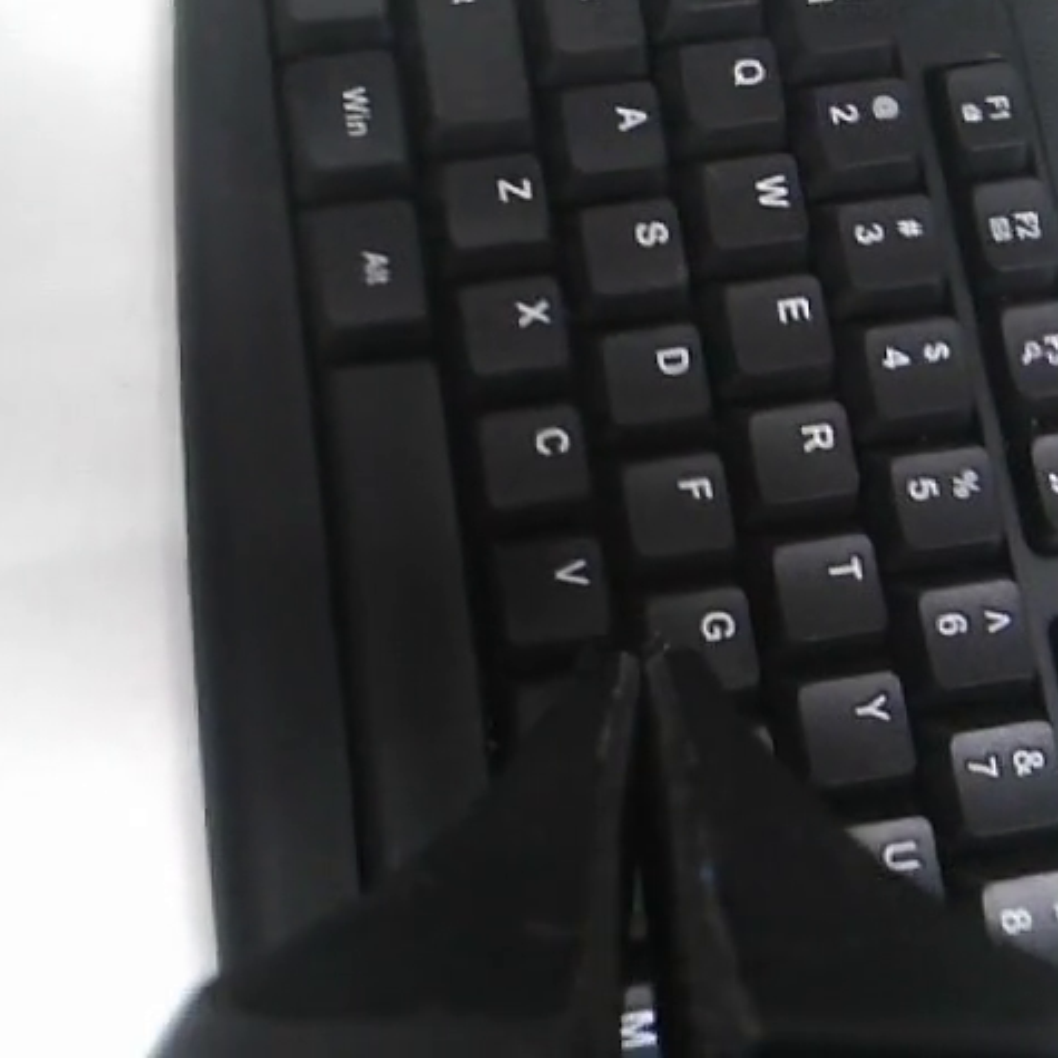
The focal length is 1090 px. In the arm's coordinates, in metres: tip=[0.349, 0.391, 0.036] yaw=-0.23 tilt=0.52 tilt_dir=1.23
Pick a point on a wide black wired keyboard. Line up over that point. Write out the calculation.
Wide black wired keyboard: at (673, 366)
Where the gripper would land: (620, 763)
Error right in the picture ≈ 0.007 m
Error up in the picture ≈ 0.055 m
Picture right, in the arm's axes = (cos(yaw), sin(yaw)) = (cos(-0.23), sin(-0.23)) = (0.974, -0.228)
Picture up, in the arm's axes = (-sin(yaw), cos(yaw)) = (0.228, 0.974)
Move = error right × picture right + error up × picture up = 0.007 × (0.974, -0.228) + 0.055 × (0.228, 0.974) = (0.019, 0.052) m
Goal = tip + move = (0.349, 0.391) + (0.019, 0.052) = (0.368, 0.443) m
Distance to move = √(0.019² + 0.052²) = 0.055 m
Lined up before moving (within 0.02 m)? 0.055 ≥ 0.02, so no
